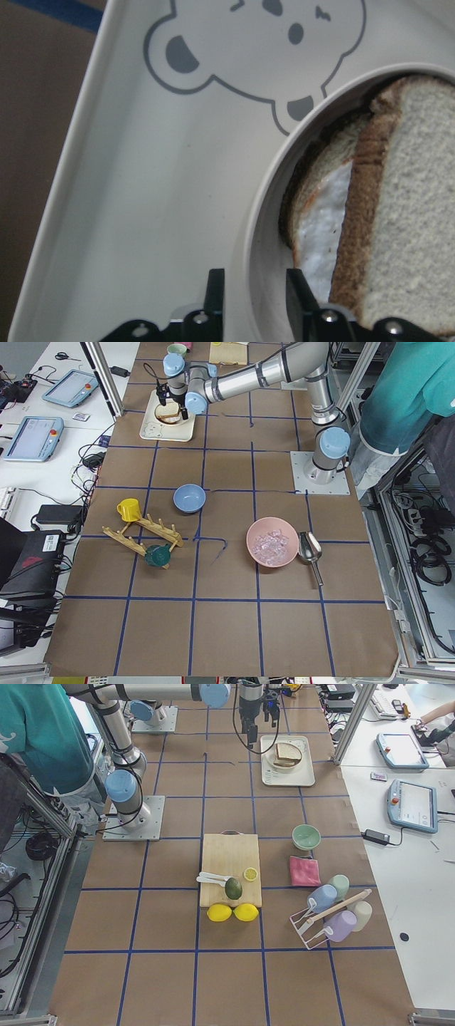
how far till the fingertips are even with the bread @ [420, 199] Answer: 0.042 m
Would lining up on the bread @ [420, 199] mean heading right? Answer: Yes
